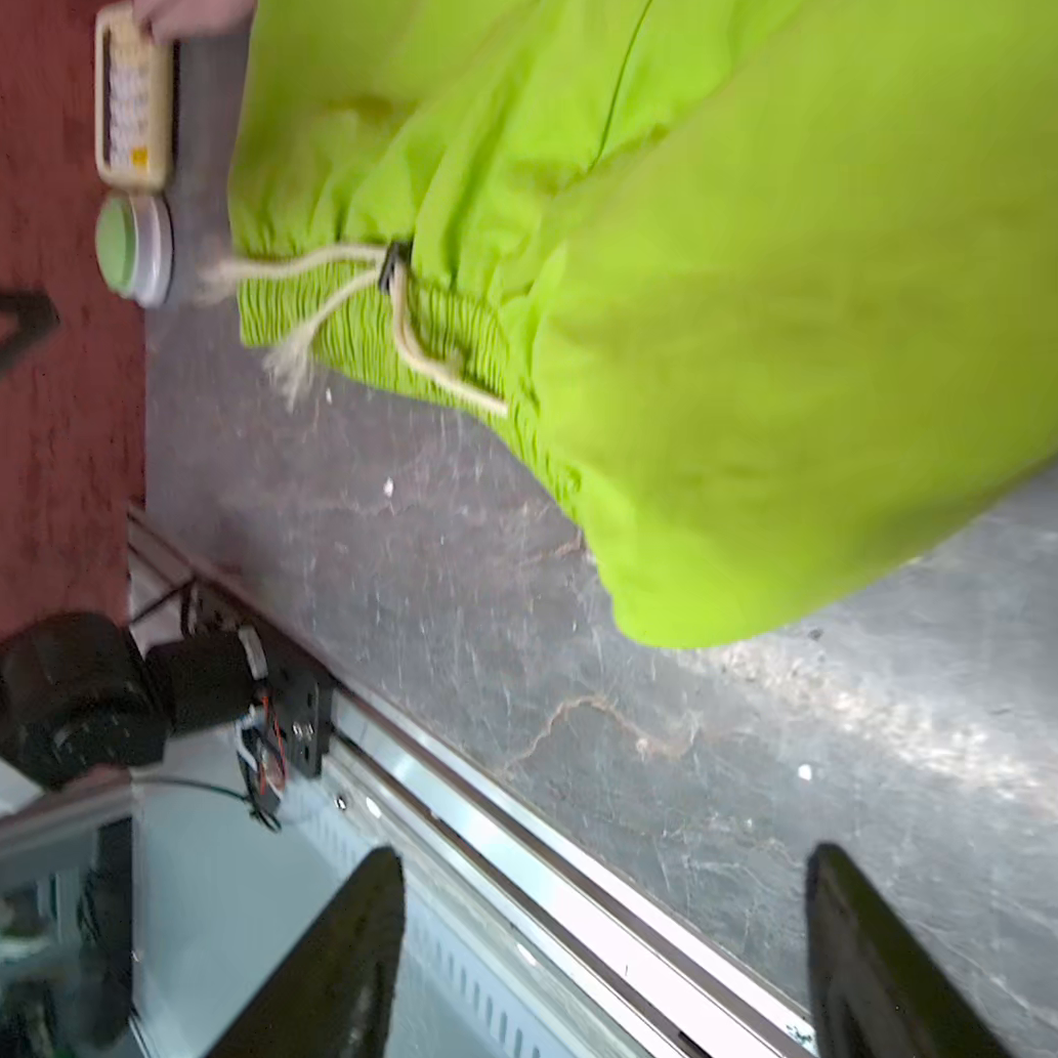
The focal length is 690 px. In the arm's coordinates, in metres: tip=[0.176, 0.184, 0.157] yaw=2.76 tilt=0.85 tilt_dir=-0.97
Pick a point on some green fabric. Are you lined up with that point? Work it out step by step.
Green fabric: pixel (833, 189)
Going straight down, the gripper lands at: (926, 668)
Offset right in the picture ≈ -0.007 m
Offset up in the picture ≈ 0.116 m
Picture right, in the arm's axes = (cos(yaw), sin(yaw)) = (cos(2.76), sin(2.76)) = (-0.928, 0.372)
Picture up, in the arm's axes = (-sin(yaw), cos(yaw)) = (-0.372, -0.928)
Move = offset right * picture right + offset up * picture up = -0.007 * (-0.928, 0.372) + 0.116 * (-0.372, -0.928) = (-0.037, -0.110) m
Target = tip + move = (0.176, 0.184) + (-0.037, -0.110) = (0.139, 0.074) m
Length of the move = sqrt((-0.037)^2 + (-0.110)^2) = 0.116 m
Lined up (within 0.02 m)? 0.116 >= 0.02, so no
